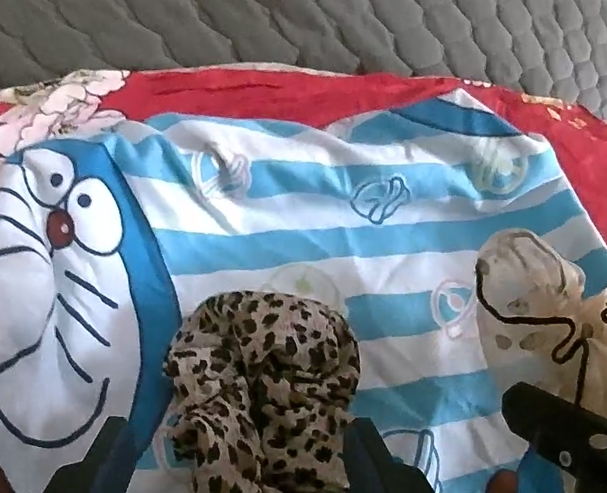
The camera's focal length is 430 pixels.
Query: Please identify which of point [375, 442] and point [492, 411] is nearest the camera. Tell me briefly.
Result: point [375, 442]
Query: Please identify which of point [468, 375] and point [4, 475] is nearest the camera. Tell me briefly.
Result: point [4, 475]
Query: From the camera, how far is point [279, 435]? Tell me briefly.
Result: It's about 5 inches away.
